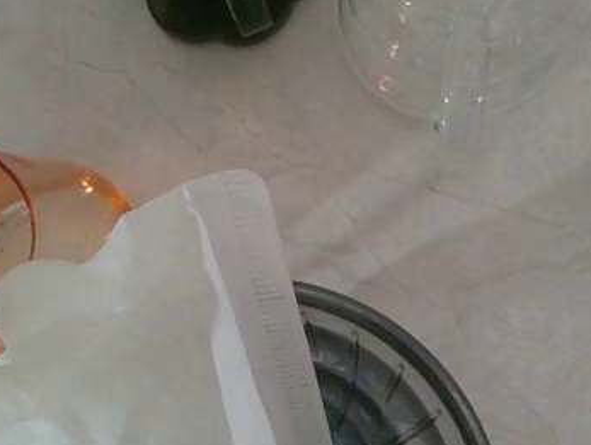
1. Looking at this photo, what's the depth of the point at 28,213?
34.1 cm.
2. Need depth of the point at 418,142 from the camera.
32.2 cm.
3. Please tell me the depth of the point at 472,145 as seen from the camera.
31.8 cm.
4. ok so the point at 494,338 and the point at 191,53, which one is further away from the camera in this shot
The point at 191,53.
